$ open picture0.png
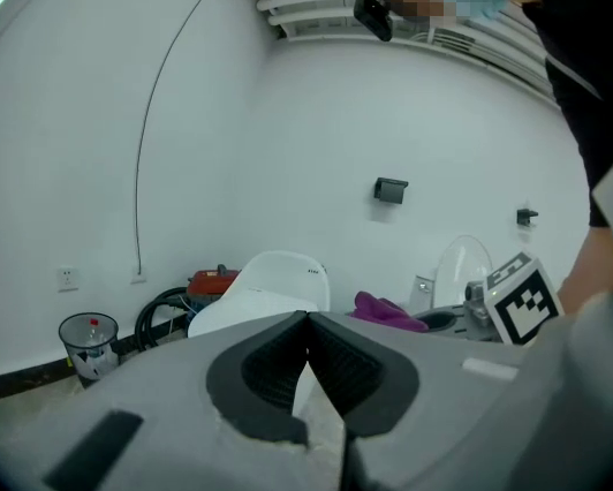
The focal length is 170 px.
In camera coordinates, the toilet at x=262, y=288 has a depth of seventy-three centimetres.
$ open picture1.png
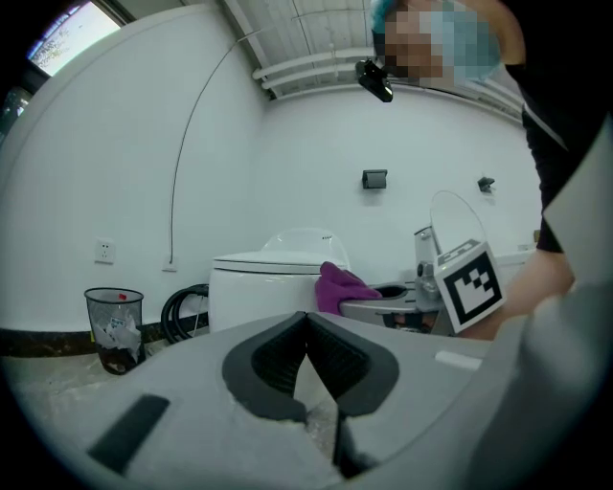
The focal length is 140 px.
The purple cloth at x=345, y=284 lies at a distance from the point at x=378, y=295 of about five centimetres.
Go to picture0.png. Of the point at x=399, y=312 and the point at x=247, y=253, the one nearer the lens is the point at x=399, y=312.
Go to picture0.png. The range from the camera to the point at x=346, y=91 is ninety-eight centimetres.
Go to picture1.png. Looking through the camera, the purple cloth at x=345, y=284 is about twenty-one centimetres away.
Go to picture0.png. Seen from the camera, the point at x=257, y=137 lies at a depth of one hundred fourteen centimetres.
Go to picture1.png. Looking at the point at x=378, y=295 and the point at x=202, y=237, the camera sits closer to the point at x=378, y=295.
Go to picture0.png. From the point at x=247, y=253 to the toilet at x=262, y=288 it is fifty-three centimetres.
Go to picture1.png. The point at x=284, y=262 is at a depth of twenty-three centimetres.
